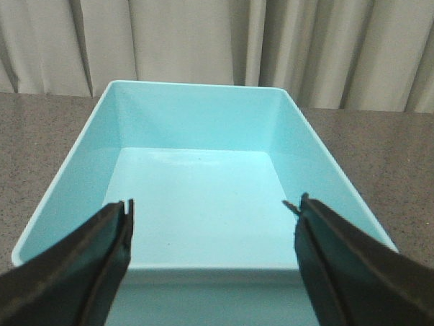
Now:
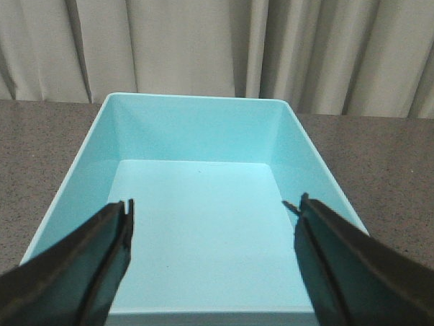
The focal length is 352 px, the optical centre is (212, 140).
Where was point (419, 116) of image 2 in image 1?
[416, 110]
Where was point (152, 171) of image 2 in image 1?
[153, 158]
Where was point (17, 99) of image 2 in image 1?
[20, 92]
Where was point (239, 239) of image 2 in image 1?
[239, 219]
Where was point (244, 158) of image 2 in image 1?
[243, 146]
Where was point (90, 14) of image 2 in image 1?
[92, 7]
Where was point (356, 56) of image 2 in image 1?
[353, 51]
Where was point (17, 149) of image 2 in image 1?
[20, 138]
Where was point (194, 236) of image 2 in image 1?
[195, 217]
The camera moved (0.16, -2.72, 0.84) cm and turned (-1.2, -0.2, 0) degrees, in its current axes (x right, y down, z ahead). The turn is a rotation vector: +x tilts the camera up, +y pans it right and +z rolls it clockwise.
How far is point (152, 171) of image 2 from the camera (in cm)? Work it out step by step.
In image 1: (153, 158)
Lens distortion: small
With the camera's turn undone = (153, 158) rotated by (1.2, 0.2, 0) degrees = (154, 151)
Shift in y = 151 - 171 = -20 px
Pixels from centre = 151 - 140 = 11 px
Depth = (focal length * move down - pixels from centre * move ahead) / shift = (352 * (-2.72) - 11 * 0.84) / (-20) = (-957.44 - 9.24) / (-20) = -966.68 / (-20) = 48.3 cm
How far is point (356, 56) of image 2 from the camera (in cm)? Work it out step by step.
In image 1: (353, 51)
Lens distortion: small
With the camera's turn undone = (353, 51) rotated by (1.2, 0.2, 0) degrees = (355, 43)
Shift in y = 43 - 56 = -13 px
Pixels from centre = 43 - 140 = -97 px
Depth = (focal length * move down - pixels from centre * move ahead) / shift = (352 * (-2.72) - (-97) * 0.84) / (-13) = (-957.44 - (-81.48)) / (-13) = -875.96 / (-13) = 67.4 cm
